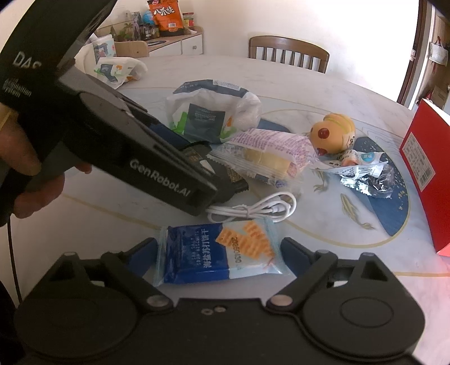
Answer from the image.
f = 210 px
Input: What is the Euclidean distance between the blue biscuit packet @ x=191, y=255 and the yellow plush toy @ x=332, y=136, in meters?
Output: 0.187 meters.
